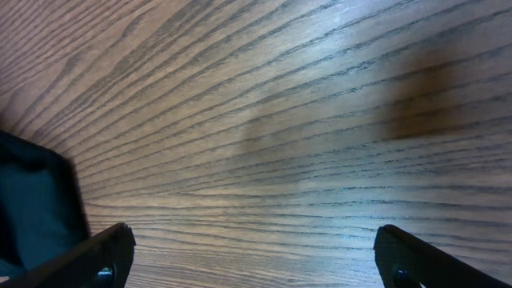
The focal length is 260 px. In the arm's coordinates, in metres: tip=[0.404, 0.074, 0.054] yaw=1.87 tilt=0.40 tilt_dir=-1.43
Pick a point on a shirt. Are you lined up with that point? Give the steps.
Shirt: pixel (32, 203)
Going straight down, the gripper lands at: (295, 168)
Offset right in the image ~ -0.256 m
Offset up in the image ~ -0.081 m
Image right, in the arm's axes = (cos(yaw), sin(yaw)) = (cos(1.87), sin(1.87)) = (-0.295, 0.956)
Image up, in the arm's axes = (-sin(yaw), cos(yaw)) = (-0.956, -0.295)
Move = offset right * image right + offset up * image up = -0.256 * (-0.295, 0.956) + (-0.081) * (-0.956, -0.295) = (0.153, -0.221) m
New position = tip + move = (0.404, 0.074) + (0.153, -0.221) = (0.557, -0.147) m
Distance to move = sqrt(0.153**2 + (-0.221)**2) = 0.269 m
Lined up (within 0.02 m)? 0.269 >= 0.02, so no
